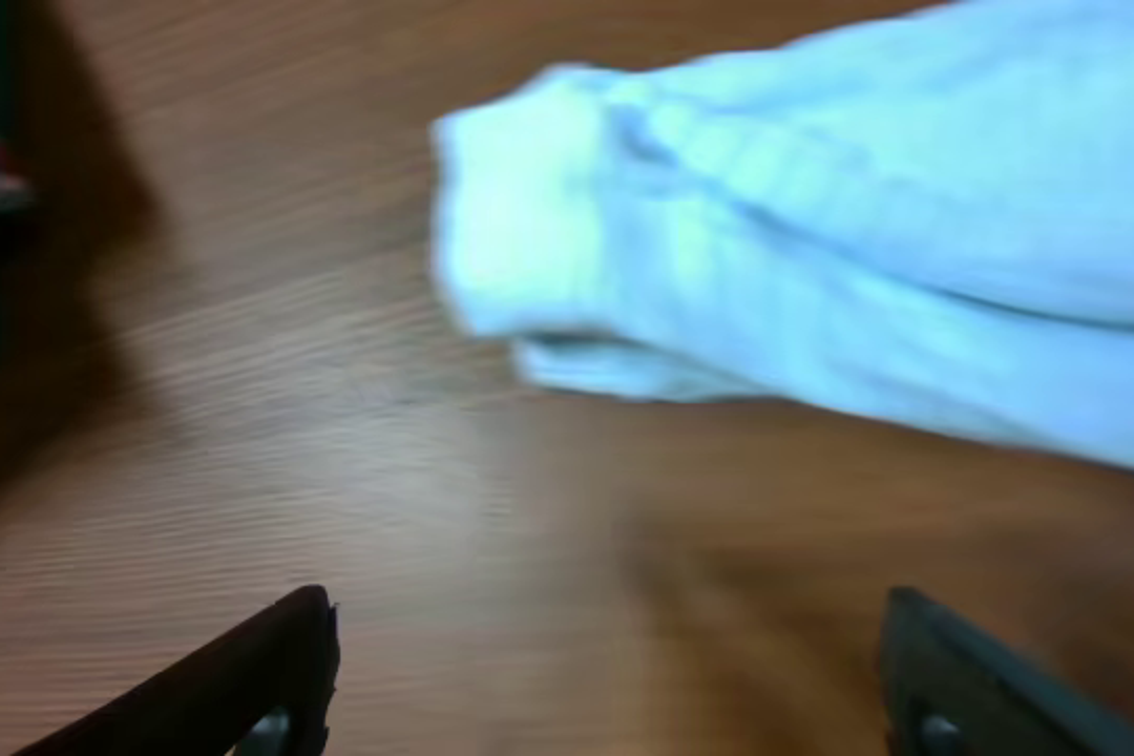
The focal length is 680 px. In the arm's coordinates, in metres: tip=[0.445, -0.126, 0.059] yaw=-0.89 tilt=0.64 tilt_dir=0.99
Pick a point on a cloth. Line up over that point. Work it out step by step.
Cloth: pixel (916, 219)
Where the gripper would land: (669, 567)
Error right in the picture ≈ 0.052 m
Error up in the picture ≈ 0.070 m
Picture right, in the arm's axes = (cos(yaw), sin(yaw)) = (cos(-0.89), sin(-0.89)) = (0.629, -0.777)
Picture up, in the arm's axes = (-sin(yaw), cos(yaw)) = (0.777, 0.629)
Move = error right * picture right + error up * picture up = 0.052 * (0.629, -0.777) + 0.070 * (0.777, 0.629) = (0.087, 0.004) m
Goal = tip + move = (0.445, -0.126) + (0.087, 0.004) = (0.532, -0.122) m
Length of the move = sqrt(0.087^2 + 0.004^2) = 0.087 m
Already lined up (within 0.02 m)? 0.087 >= 0.02, so no
